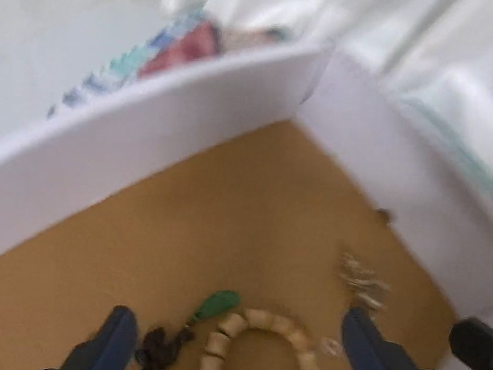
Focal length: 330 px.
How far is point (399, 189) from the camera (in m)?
0.268
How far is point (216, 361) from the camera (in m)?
0.196
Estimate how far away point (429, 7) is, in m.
0.281
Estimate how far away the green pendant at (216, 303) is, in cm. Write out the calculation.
Actual size ≈ 3.3 cm
Endpoints: (194, 314), (237, 294)
Size in the image = √((237 - 194)² + (314 - 294)²) = 47 px
Depth = focal length · actual size / size in the image = 330 · 3.3 / 47 = 23.2 cm
